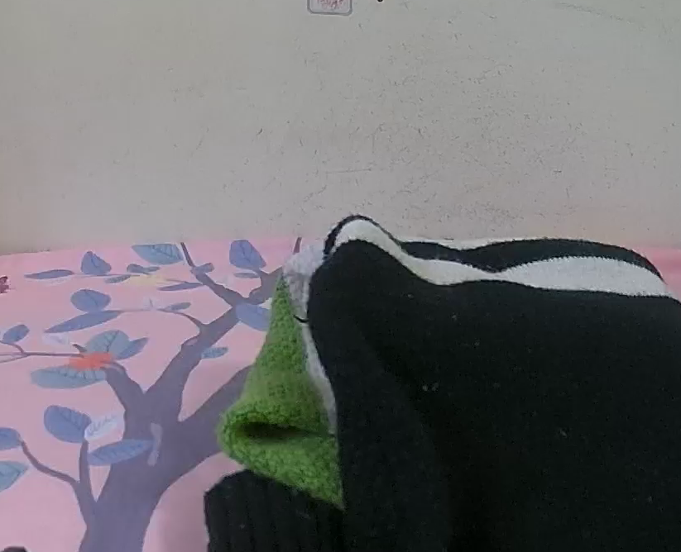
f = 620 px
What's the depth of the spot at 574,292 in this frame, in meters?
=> ~0.199 m.
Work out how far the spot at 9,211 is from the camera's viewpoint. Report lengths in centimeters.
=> ~47.0 cm.
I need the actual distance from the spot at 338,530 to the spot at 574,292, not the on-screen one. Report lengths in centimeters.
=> ~11.7 cm.
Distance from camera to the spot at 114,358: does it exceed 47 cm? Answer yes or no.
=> No.
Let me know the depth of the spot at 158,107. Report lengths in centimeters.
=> ~46.0 cm.
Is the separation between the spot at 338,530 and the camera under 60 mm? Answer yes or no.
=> No.
